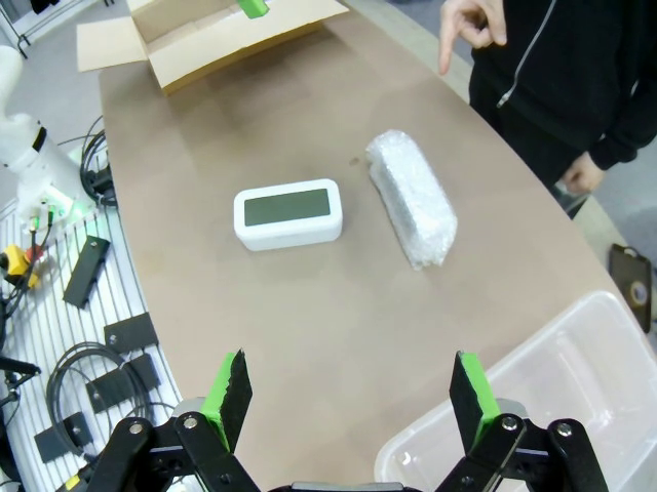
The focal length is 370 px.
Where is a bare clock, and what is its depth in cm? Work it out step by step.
Position in the image: (288, 214)
Opposite edges: (234, 223), (341, 207)
Apparent size = √((341 − 234)² + (223 − 207)²) = 108 px
Physical size ≈ 12.4 cm
Distance from the camera = focal length × physical size ÷ apparent size = 370 × 12.4 ÷ 108 = 42.5 cm
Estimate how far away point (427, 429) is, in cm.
33.1
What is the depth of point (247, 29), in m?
0.486
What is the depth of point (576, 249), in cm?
39.0
